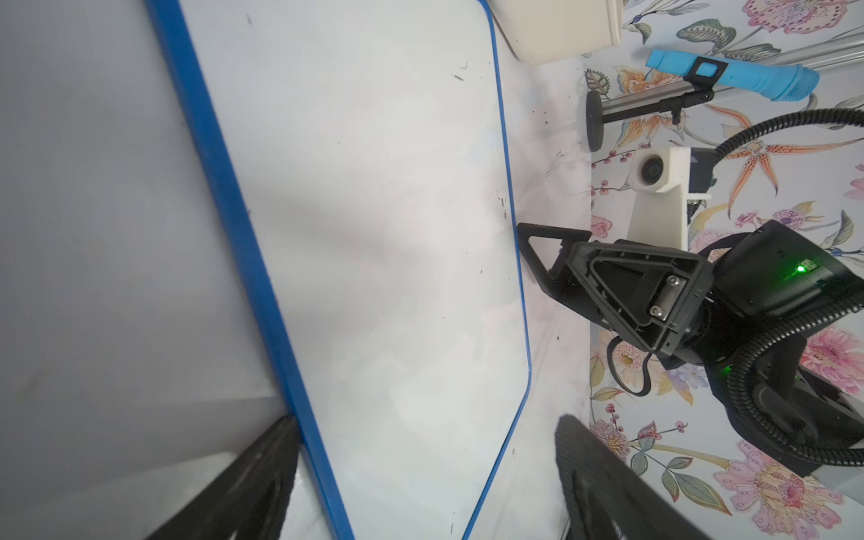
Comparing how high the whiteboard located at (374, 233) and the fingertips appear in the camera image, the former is higher.
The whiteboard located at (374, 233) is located 7 centimetres from the end effector's fingertips.
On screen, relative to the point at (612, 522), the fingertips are higher.
